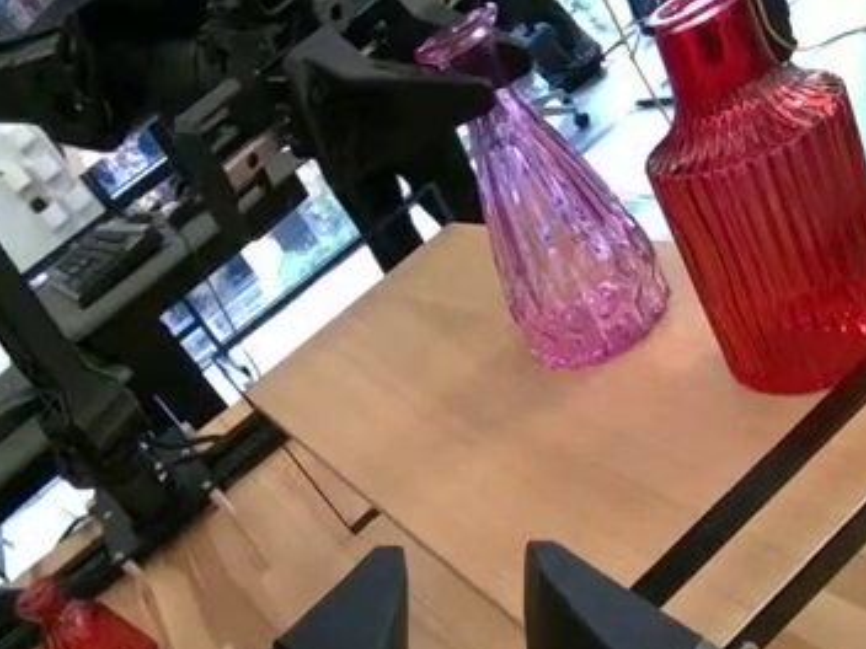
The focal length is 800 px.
Operator: Which direction, left or right from the camera's perspective, does the red vase located at (768, 207) travel if someone pushes it directly toward the pink vase located at (559, 207)?
A) left B) right
Robot: A)
Operator: To crop the pink vase located at (559, 207) out of this picture while leaving the red vase located at (768, 207) in, which edge, right or left, should the crop come from?
A) right B) left
Robot: B)
